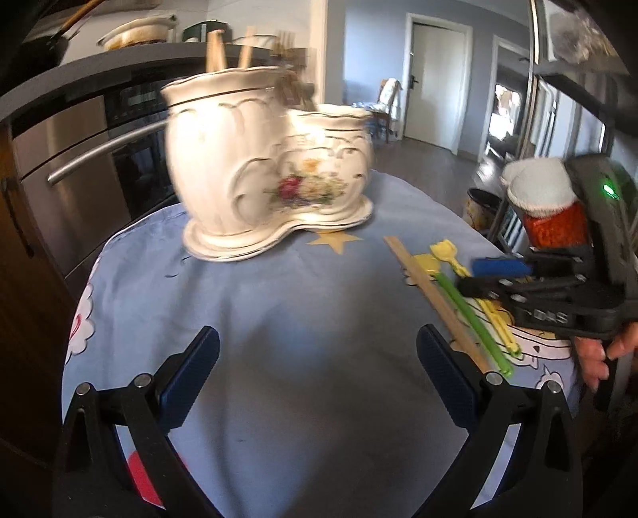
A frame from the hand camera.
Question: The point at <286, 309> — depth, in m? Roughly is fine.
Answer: 0.17

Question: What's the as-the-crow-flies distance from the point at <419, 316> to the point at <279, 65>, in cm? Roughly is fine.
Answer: 26

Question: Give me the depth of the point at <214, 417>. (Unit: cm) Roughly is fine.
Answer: 10

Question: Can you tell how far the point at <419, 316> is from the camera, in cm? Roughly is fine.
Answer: 16

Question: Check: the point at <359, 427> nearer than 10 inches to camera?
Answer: yes

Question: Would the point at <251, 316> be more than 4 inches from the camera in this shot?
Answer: yes

